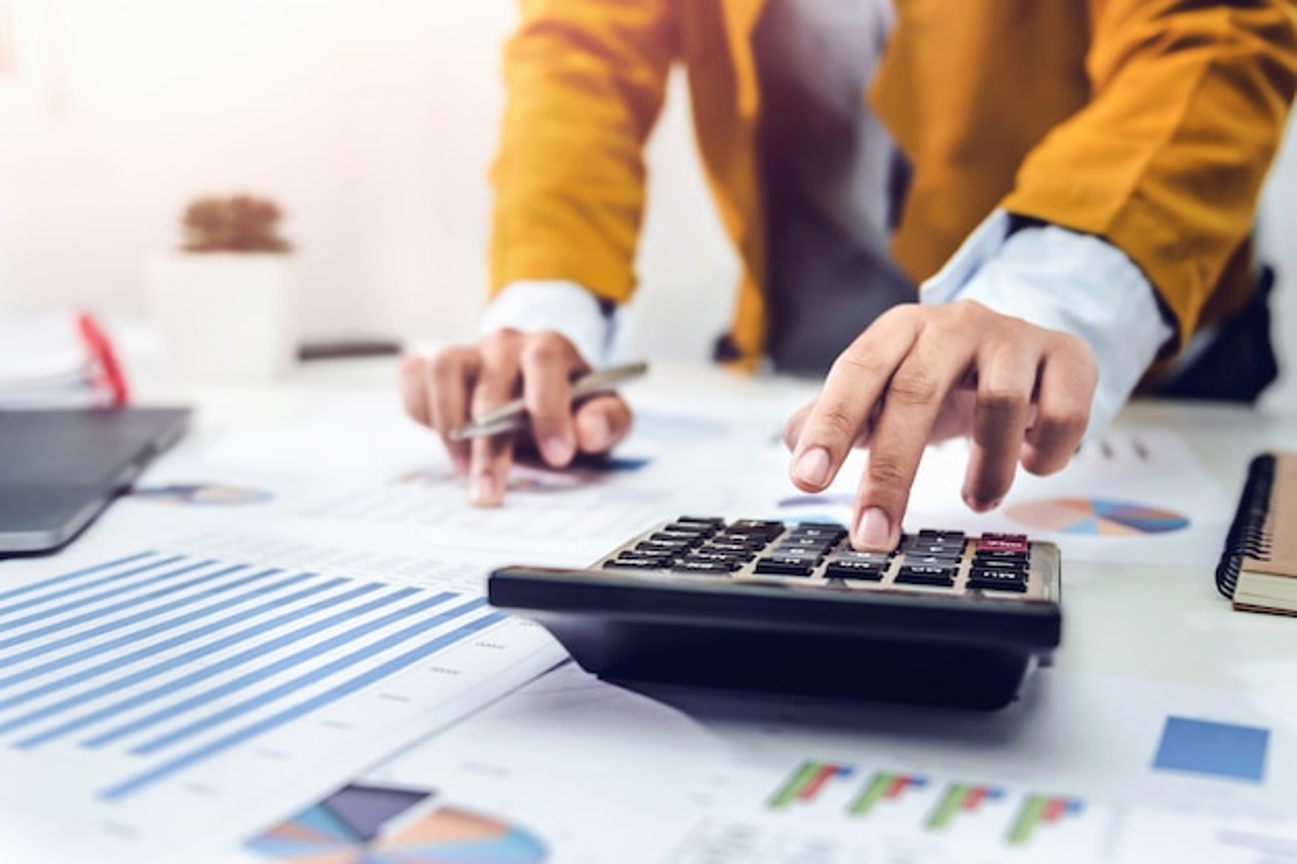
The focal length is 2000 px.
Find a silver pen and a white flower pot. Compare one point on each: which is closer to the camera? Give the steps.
Silver pen: pixel (519, 407), depth: about 86.1 cm
White flower pot: pixel (226, 313), depth: about 118.2 cm
Compare the depths: 86.1 < 118.2
Closer to the camera: silver pen
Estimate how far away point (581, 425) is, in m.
0.875
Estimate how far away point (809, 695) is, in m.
0.583
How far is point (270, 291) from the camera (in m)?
1.196
